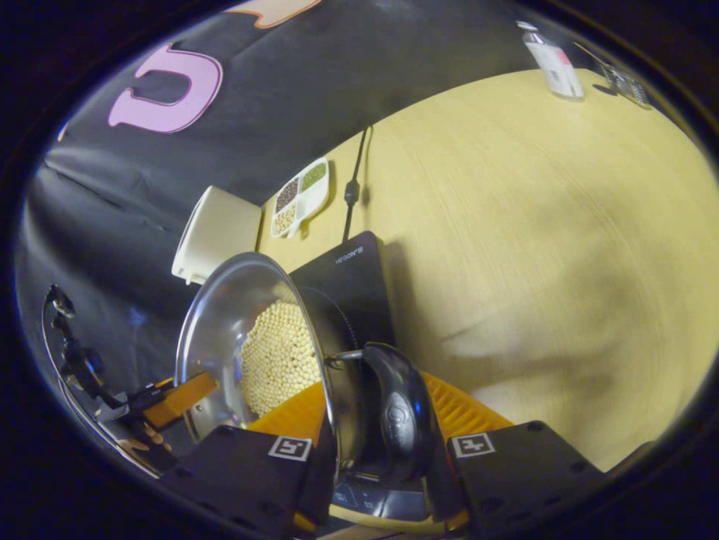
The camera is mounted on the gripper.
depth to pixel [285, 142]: 0.39 m
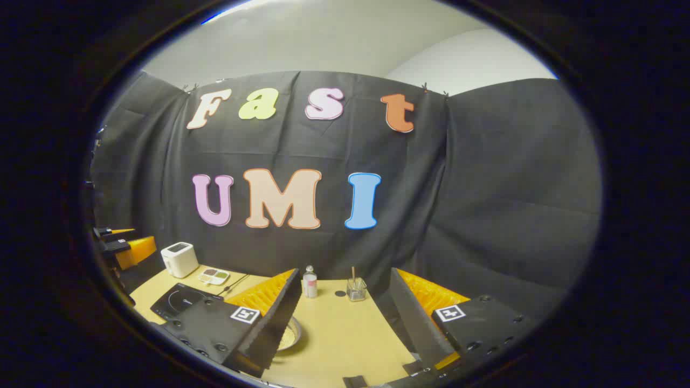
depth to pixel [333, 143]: 0.86 m
